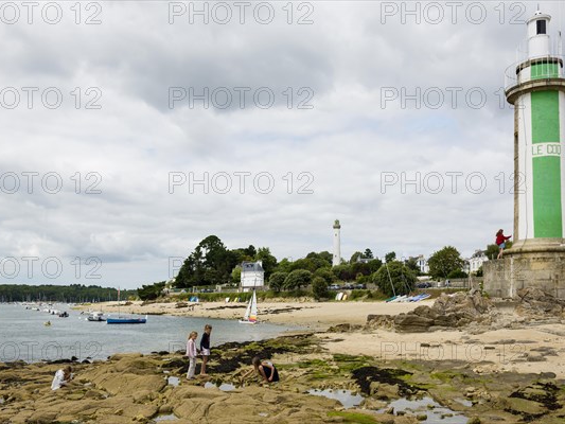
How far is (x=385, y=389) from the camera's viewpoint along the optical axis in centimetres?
1863

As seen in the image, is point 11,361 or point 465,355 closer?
point 465,355

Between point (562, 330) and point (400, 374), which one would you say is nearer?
point (400, 374)

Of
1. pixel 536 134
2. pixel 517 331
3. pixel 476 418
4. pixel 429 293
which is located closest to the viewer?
pixel 476 418

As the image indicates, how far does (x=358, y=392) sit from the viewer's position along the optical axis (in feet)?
62.4

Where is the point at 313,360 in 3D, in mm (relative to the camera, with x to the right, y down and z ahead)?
(1606, 7813, 26349)

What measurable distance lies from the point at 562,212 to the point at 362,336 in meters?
17.0

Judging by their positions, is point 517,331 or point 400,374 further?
point 517,331

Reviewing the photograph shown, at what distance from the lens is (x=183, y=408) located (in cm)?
1625

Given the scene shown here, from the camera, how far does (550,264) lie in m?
35.9

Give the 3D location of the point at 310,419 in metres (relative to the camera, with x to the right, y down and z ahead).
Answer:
(0.77, 5.82, 14.10)

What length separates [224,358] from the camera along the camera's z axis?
29.1 metres

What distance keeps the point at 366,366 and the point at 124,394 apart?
11.0 meters

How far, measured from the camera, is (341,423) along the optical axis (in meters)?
13.8

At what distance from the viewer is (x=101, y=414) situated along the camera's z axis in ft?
54.4

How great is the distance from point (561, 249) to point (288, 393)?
2685 centimetres

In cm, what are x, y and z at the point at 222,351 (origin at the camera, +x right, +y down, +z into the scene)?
(-401, 925, 3321)

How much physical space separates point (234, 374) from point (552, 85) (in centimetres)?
3063

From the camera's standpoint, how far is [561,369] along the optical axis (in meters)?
20.6

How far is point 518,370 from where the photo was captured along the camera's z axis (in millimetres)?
20731

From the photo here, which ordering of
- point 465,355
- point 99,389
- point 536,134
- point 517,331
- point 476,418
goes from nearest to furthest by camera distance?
point 476,418 → point 99,389 → point 465,355 → point 517,331 → point 536,134

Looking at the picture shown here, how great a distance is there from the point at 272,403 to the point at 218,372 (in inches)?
334

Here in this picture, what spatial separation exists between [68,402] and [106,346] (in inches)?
1226
